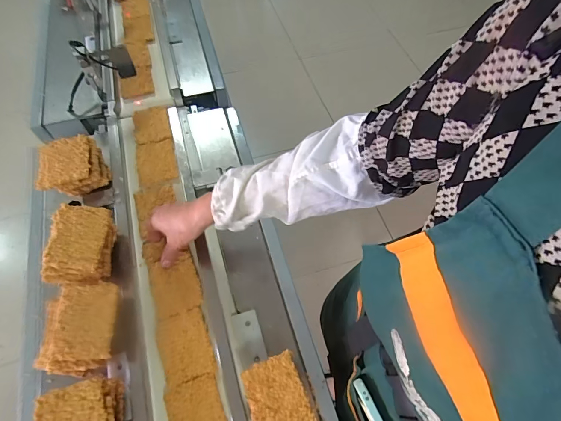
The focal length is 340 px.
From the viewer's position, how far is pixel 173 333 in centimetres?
48.1

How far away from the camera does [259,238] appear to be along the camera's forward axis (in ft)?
1.831

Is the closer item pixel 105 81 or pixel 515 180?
pixel 515 180

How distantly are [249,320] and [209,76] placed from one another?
53.0 centimetres

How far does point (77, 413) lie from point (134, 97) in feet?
1.873

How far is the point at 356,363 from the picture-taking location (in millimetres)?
400

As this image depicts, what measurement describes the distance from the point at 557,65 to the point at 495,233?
0.083m

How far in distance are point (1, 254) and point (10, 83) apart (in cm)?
84.9

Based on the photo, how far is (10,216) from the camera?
4.940 feet

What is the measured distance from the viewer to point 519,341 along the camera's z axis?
162mm

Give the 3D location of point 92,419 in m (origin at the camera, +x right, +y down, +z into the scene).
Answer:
(-0.211, 0.235, 0.384)

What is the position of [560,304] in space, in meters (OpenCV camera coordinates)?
(0.128, 0.043, 0.156)

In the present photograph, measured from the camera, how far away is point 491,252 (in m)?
0.180

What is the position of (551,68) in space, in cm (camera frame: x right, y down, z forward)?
(12.7, -6.7, 16.0)

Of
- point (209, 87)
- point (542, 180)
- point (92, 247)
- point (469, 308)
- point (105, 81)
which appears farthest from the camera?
point (209, 87)

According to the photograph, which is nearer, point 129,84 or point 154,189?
point 154,189

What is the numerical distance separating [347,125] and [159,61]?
577 millimetres

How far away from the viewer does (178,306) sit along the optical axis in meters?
0.492

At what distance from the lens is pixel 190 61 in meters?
0.771

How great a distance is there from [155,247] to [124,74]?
349mm

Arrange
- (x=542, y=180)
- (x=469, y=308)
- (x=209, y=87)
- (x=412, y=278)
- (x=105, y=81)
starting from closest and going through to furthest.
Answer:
(x=542, y=180), (x=469, y=308), (x=412, y=278), (x=105, y=81), (x=209, y=87)

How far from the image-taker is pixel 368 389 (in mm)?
383

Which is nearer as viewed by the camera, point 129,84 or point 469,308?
point 469,308
